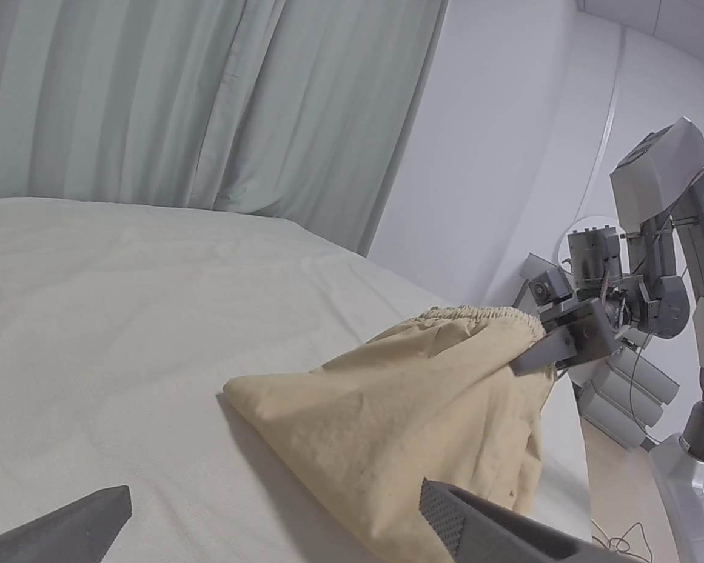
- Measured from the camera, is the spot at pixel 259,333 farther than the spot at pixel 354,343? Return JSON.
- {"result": false}
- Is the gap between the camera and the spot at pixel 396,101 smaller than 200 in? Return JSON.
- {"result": true}
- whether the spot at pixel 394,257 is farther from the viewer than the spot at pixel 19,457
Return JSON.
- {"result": true}
